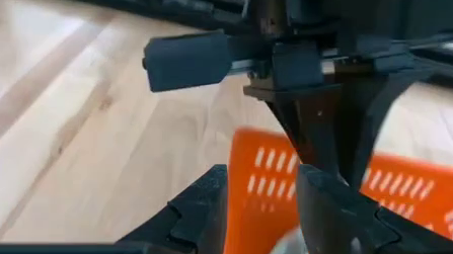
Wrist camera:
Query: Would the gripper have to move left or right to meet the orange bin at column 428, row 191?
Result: right
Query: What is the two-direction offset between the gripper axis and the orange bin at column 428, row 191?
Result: 4.7 in right, then 2.4 in down
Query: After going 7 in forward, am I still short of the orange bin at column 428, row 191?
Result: no
